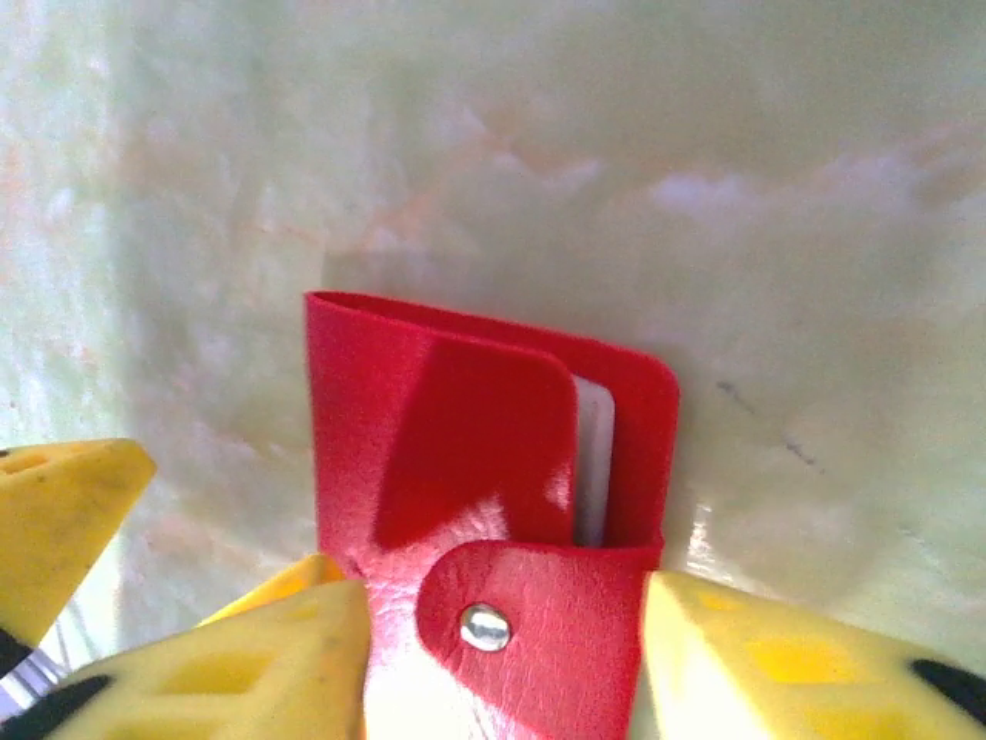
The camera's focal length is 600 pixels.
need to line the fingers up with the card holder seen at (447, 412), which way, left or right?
left
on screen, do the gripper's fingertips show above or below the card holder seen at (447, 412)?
below
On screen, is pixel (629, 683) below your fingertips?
yes
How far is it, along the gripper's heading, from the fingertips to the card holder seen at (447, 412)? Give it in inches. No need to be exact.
1 inch
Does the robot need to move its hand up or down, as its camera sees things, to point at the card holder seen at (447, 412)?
up
